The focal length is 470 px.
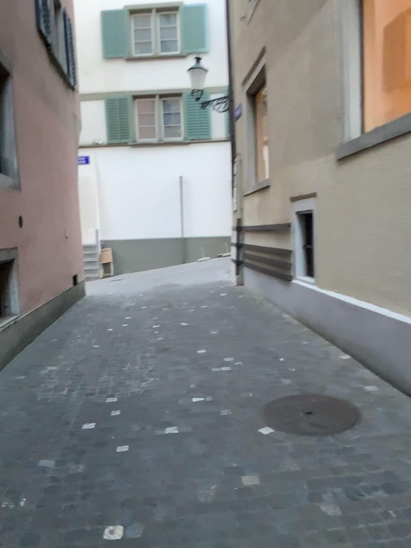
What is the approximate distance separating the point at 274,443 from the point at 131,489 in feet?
3.08

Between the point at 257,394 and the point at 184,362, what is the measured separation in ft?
3.88

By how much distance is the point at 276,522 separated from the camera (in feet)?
7.31

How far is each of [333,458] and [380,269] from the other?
1.92m

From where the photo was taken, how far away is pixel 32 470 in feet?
9.22

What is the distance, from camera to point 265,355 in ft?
15.8

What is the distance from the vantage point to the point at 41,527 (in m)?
2.30

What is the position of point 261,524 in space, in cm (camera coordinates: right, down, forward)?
(26, 118, 222)

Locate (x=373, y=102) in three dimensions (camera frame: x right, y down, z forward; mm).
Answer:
(1591, -1624, 4425)

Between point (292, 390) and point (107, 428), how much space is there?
1489mm

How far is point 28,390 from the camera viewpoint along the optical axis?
13.4 feet

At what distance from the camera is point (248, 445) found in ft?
9.75

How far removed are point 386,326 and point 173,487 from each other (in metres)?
2.28

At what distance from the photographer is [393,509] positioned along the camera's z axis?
2273 mm

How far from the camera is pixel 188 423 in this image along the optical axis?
333 centimetres

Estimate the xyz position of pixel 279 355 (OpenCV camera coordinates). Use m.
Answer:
(0.75, 0.83, 4.80)

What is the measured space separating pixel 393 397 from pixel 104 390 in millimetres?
2345

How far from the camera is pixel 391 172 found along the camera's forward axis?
3808mm
